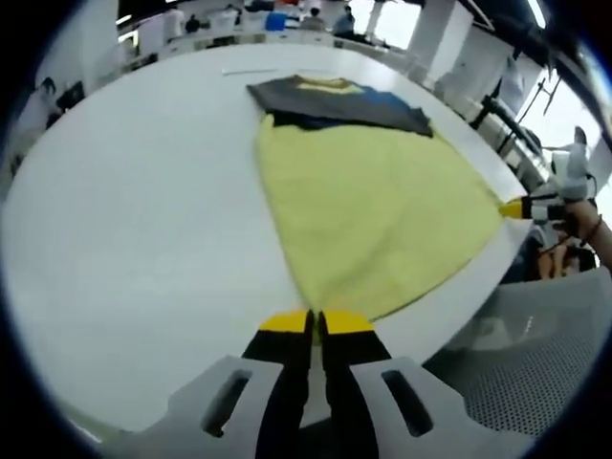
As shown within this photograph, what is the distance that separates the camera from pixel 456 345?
11.5cm

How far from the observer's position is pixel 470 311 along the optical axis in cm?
13.4

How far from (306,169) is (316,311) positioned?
0.131m

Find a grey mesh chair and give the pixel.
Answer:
[535, 382]

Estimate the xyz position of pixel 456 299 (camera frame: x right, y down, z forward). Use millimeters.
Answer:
(127, 66, 140)

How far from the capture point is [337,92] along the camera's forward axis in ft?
1.064

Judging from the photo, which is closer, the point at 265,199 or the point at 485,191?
the point at 265,199

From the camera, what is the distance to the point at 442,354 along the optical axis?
0.365 ft

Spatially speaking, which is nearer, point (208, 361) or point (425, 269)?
point (208, 361)

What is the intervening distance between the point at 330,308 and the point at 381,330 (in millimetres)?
39

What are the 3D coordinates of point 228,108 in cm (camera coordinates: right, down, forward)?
(-12.9, -17.8, 25.0)

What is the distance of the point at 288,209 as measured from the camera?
0.163 meters

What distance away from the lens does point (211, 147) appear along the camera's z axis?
0.198 meters

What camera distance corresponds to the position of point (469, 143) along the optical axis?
1.196 ft

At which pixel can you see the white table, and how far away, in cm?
(143, 220), 13.6 cm

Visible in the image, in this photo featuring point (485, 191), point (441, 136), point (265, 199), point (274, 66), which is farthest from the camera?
point (274, 66)

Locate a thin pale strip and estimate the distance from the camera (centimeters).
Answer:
(258,68), 37.7 centimeters

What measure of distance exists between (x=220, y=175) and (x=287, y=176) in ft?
0.214

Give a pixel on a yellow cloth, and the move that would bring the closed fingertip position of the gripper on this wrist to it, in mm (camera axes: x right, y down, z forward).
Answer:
(373, 202), offset (58, -73, 58)

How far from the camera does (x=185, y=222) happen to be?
5.61 inches

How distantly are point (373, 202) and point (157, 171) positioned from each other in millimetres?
232
